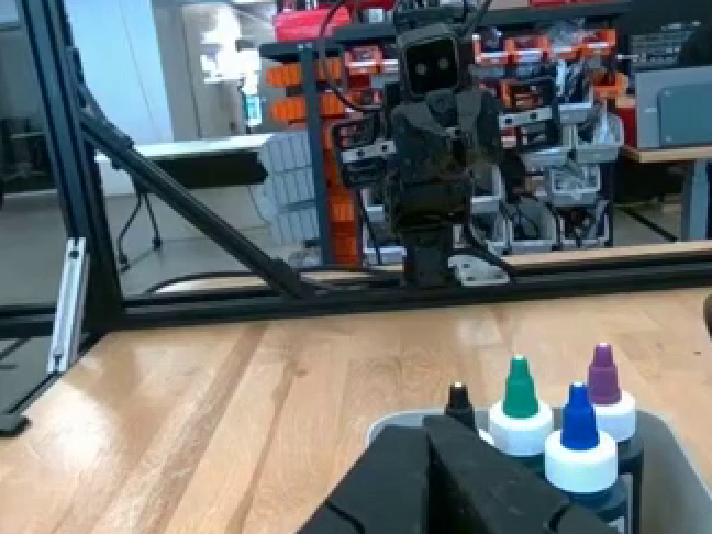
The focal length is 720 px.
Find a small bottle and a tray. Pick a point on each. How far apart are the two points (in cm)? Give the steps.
Small bottle: pixel (581, 449), depth ≈ 29.0 cm
Tray: pixel (688, 532), depth ≈ 29.3 cm
Gap across the image ≈ 5.8 cm
Depth gap = 29.3 − 29.0 = 0.3 cm
Straight-line distance = √(gap across the image² + depth gap²) = √(5.8² + 0.3²) = 5.8 cm
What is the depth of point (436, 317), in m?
0.718
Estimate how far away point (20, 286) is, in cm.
301.4
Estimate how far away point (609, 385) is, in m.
0.327
